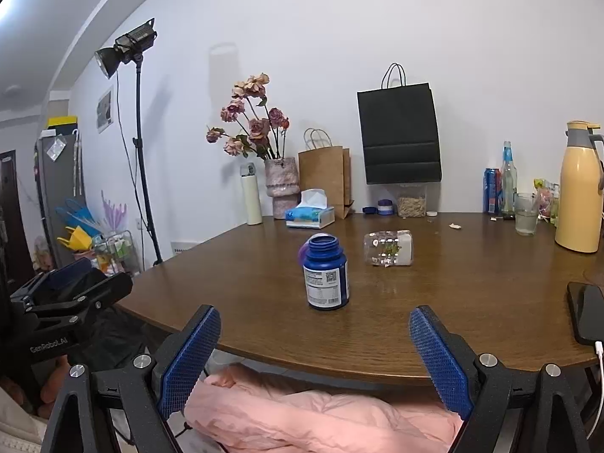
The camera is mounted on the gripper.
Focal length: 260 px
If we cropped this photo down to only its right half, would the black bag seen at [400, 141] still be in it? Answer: Yes.
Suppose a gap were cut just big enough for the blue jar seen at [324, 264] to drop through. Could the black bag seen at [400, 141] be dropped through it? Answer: No.
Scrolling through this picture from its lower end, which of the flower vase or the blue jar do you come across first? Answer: The blue jar.
